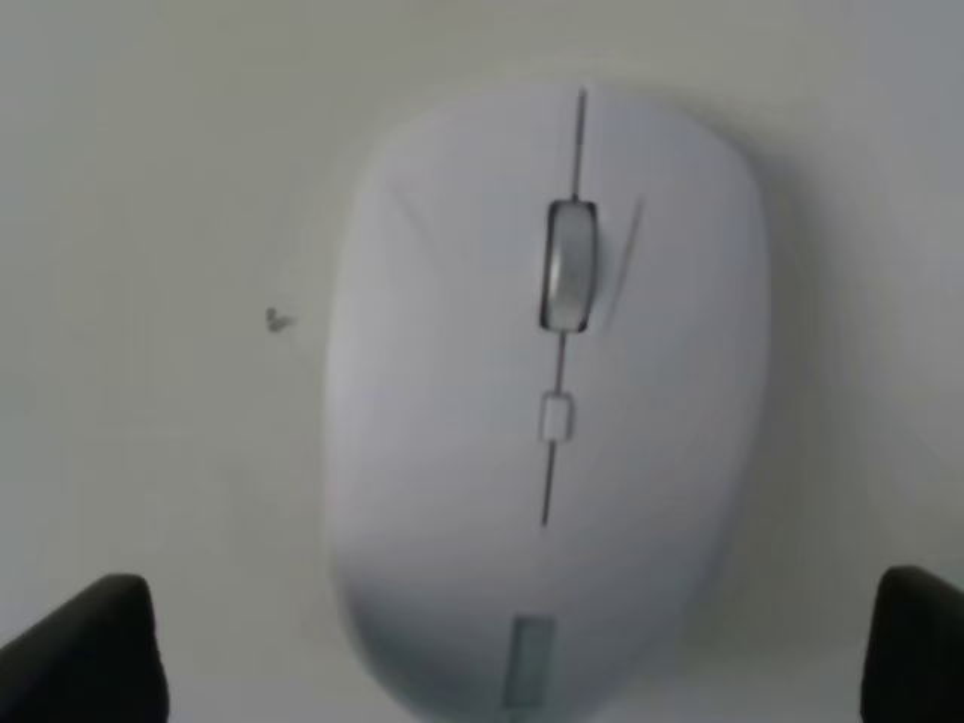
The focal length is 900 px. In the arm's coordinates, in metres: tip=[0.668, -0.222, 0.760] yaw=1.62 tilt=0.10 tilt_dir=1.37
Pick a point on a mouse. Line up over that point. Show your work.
Mouse: at (546, 408)
Where the gripper would land: (502, 546)
Gap right in the image ≈ 0.007 m
Gap up in the image ≈ 0.020 m
Image right, in the arm's axes = (cos(yaw), sin(yaw)) = (cos(1.62), sin(1.62)) = (-0.049, 0.999)
Image up, in the arm's axes = (-sin(yaw), cos(yaw)) = (-0.999, -0.049)
Move = gap right · image right + gap up · image up = 0.007 · (-0.049, 0.999) + 0.020 · (-0.999, -0.049) = (-0.020, 0.006) m
Goal = tip + move = (0.668, -0.222) + (-0.020, 0.006) = (0.648, -0.216) m
Length of the move = √((-0.020)² + 0.006²) = 0.021 m
Lined up already (within 0.02 m)? 0.021 ≥ 0.02, so no
